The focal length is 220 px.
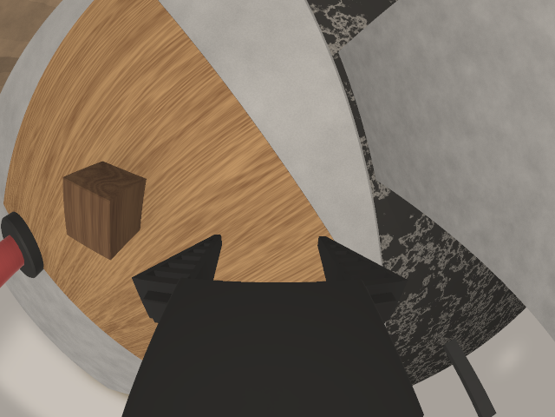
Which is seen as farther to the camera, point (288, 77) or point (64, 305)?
point (64, 305)

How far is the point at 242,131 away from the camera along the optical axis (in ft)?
0.38

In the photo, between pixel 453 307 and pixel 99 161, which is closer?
pixel 99 161

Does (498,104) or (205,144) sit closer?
(205,144)

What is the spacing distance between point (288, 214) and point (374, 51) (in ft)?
2.33

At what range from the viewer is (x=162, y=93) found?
4.11 inches

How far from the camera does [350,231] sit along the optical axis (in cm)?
14.5

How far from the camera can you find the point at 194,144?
118 millimetres

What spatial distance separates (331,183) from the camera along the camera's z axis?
0.13 metres

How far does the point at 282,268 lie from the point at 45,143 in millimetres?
231

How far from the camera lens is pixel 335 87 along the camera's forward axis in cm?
10.9

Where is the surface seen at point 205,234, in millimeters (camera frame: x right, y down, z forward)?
(-48, 17, 141)

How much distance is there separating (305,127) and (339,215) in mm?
61

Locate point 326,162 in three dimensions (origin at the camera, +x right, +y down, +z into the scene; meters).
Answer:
(0.029, -0.027, 0.126)

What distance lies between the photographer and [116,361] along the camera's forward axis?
245mm

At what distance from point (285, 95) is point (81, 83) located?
148 millimetres

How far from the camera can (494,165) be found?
0.27 metres
